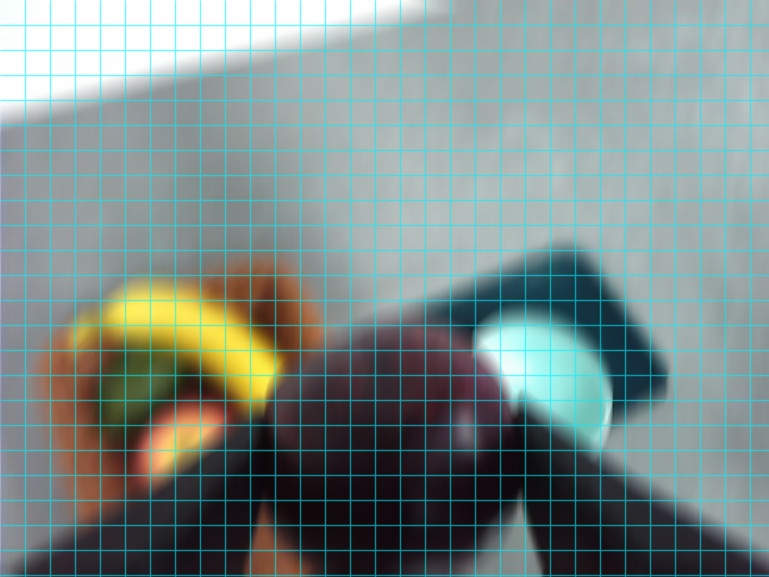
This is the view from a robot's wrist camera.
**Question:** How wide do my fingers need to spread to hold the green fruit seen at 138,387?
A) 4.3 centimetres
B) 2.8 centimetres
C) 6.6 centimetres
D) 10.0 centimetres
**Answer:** C) 6.6 centimetres

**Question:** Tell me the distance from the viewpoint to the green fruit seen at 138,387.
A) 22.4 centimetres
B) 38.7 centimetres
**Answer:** B) 38.7 centimetres

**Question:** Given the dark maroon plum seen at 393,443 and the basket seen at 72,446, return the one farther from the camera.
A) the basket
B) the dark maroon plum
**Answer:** A) the basket

